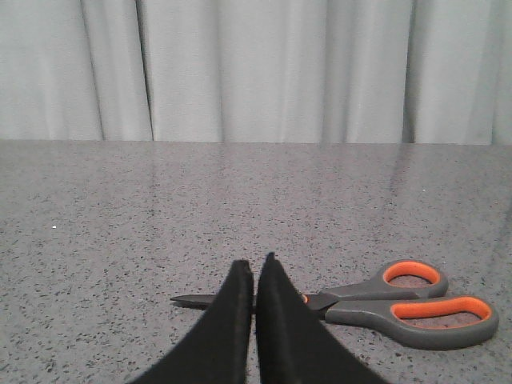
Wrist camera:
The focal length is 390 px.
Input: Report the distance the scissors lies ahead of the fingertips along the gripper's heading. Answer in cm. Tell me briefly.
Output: Approximately 10.5 centimeters.
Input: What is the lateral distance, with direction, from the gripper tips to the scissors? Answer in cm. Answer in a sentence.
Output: My estimate is 7.7 centimeters right.
